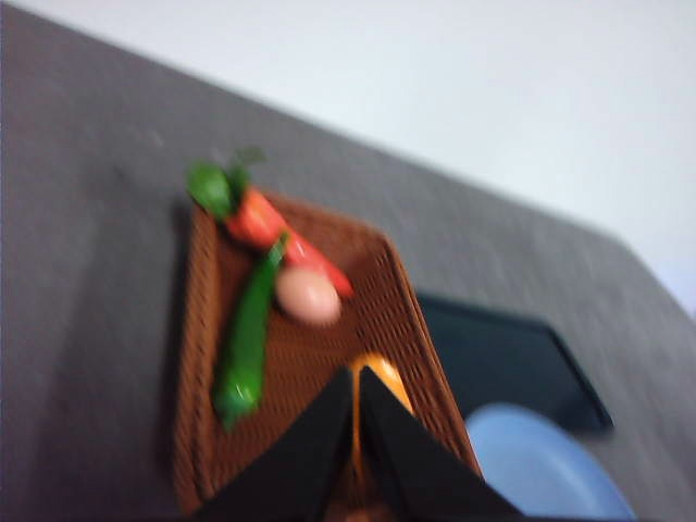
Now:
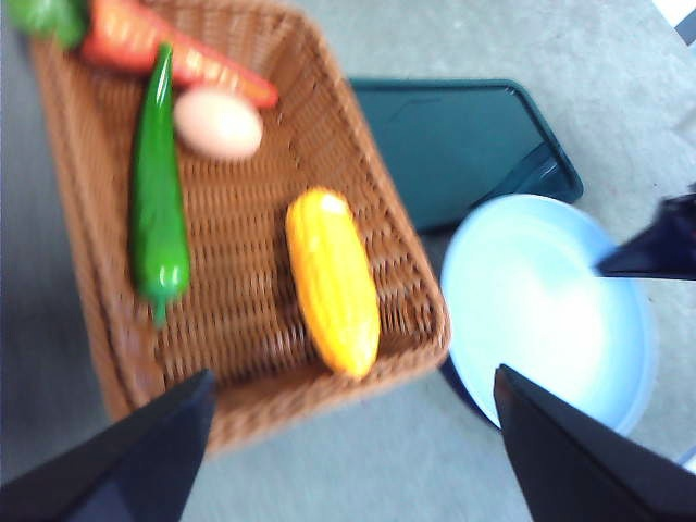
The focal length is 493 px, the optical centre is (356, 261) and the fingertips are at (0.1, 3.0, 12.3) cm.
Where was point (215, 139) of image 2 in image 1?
[303, 306]
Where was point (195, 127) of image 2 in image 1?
[288, 295]
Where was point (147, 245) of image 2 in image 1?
[233, 363]
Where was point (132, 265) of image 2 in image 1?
[215, 379]
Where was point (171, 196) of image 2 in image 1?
[259, 334]
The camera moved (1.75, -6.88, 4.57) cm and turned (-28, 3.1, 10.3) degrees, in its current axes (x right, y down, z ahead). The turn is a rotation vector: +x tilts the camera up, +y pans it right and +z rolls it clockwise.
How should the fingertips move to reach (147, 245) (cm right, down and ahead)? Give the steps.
Same point in image 1: (233, 363)
Lens distortion: small
Corrected for the turn = (233, 363) rotated by (28, -3.1, -10.3) degrees = (201, 142)
Shift in y = 142 − 245 = -103 px
Pixels from centre = 142 − 261 = -119 px
Depth = (focal length × move down − pixels from centre × move ahead) ÷ shift = (493 × (-6.88) − (-119) × 4.57) ÷ (-103) = (-3391.84 − (-543.83)) ÷ (-103) = -2848.01 ÷ (-103) = 27.7 cm
Right of the camera = (x − centre x) × depth ÷ focal length = (147 − 356) × 27.7 ÷ 493 = -11.7 cm
Down from the camera = (y − centre y) × depth ÷ focal length = (245 − 261) × 27.7 ÷ 493 = -0.9 cm
From the fingertips = (right, down, depth) − fingertips = (-11.7, -0.9, 27.7) − (0.1, 3.0, 12.3) = (-11.8, -3.9, 15.4) cm
Between the fingers? no
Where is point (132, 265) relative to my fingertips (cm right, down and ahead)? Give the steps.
Same point in image 1: (215, 379)
Lens distortion: small
Corrected for the turn = (215, 379) rotated by (28, -3.1, -10.3) degrees = (188, 161)
Shift in y = 161 − 265 = -104 px
Pixels from centre = 161 − 261 = -100 px
Depth = (focal length × move down − pixels from centre × move ahead) ÷ shift = (493 × (-6.88) − (-100) × 4.57) ÷ (-104) = (-3391.84 − (-457)) ÷ (-104) = -2934.84 ÷ (-104) = 28.2 cm
Right of the camera = (x − centre x) × depth ÷ focal length = (132 − 356) × 28.2 ÷ 493 = -12.8 cm
Down from the camera = (y − centre y) × depth ÷ focal length = (265 − 261) × 28.2 ÷ 493 = 0.2 cm
From the fingertips = (right, down, depth) − fingertips = (-12.8, 0.2, 28.2) − (0.1, 3.0, 12.3) = (-12.9, -2.8, 15.9) cm
Between the fingers? no
